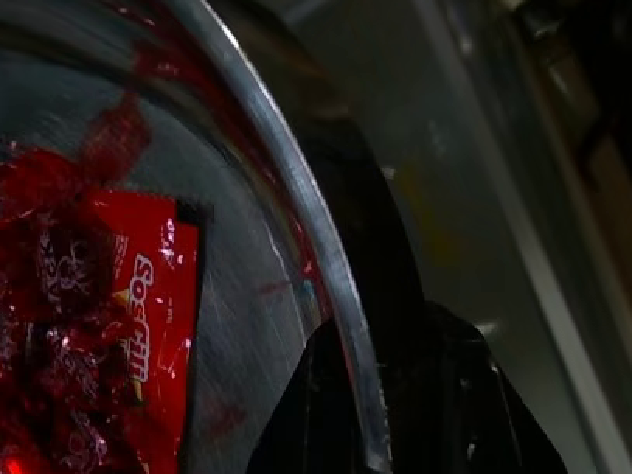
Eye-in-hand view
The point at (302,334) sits 12.3 cm from the camera.
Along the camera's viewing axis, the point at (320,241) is 7.1 cm out.
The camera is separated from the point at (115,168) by 14.3 cm.
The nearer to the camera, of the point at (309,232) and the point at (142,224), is the point at (309,232).
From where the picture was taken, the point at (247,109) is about 7.2 cm away.
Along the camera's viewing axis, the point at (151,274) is 14.0 cm out.
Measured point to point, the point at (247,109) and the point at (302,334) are 6.1 cm apart.
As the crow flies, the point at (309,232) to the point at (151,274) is 7.7 cm.
